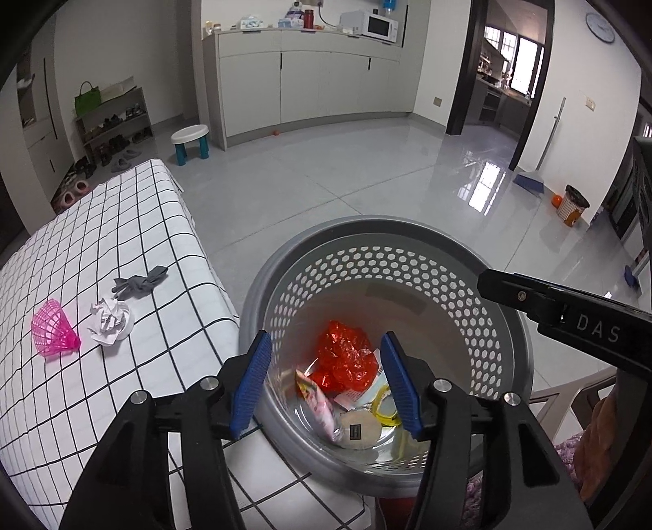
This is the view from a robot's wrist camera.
From this vantage point, how far off is the grey rag at [140, 281] in mm? -> approx. 199 millimetres
distance camera the grey perforated basket at [367, 224]
In mm, please. -> approx. 263 millimetres
From the viewpoint of this shot, is pixel [514, 120] under 2000 millimetres away? -> no
